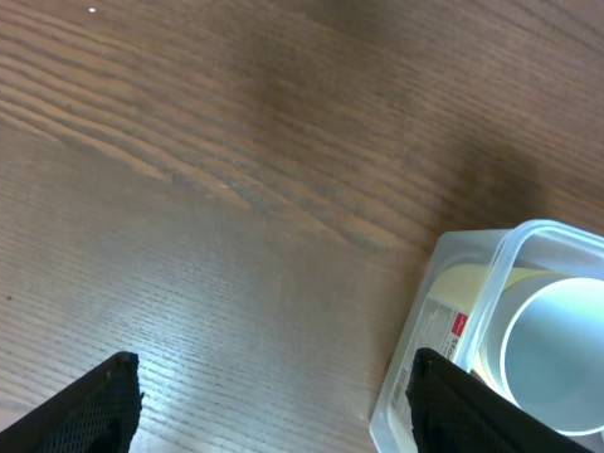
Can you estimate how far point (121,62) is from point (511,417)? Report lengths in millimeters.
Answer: 296
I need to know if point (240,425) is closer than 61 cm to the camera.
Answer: yep
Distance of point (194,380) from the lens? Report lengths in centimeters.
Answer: 28.7
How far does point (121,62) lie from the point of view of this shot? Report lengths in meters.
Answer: 0.272
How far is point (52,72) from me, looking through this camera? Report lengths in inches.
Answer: 10.4
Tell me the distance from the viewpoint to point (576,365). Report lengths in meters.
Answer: 0.239
